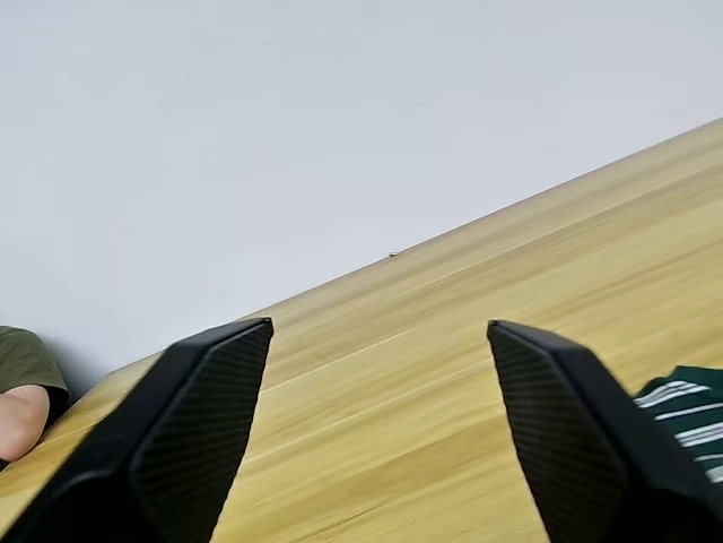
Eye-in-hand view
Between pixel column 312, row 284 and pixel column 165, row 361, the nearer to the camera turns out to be pixel column 165, row 361.
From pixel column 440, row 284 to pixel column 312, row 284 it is 0.291 m.
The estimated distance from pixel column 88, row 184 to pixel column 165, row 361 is 0.745 m.
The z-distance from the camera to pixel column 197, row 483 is 0.063 m.
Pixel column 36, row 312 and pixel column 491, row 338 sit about 0.906 m from each other.
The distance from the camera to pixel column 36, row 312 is 0.679 m.
